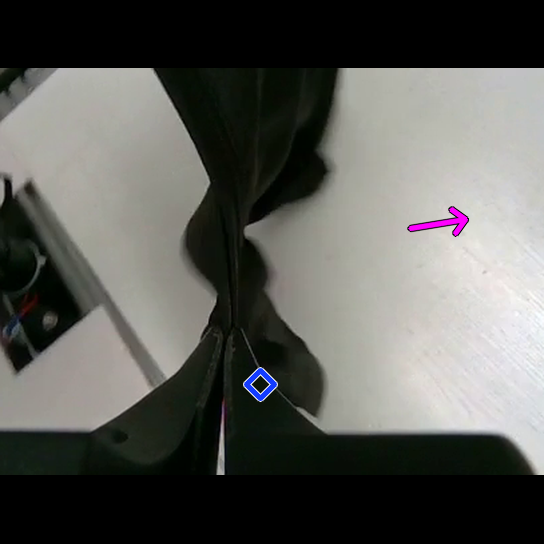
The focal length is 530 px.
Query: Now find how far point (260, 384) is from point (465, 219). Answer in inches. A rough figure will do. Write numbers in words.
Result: seventeen inches
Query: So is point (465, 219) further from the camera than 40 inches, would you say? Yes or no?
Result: no
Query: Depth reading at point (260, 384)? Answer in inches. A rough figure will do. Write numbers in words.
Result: four inches
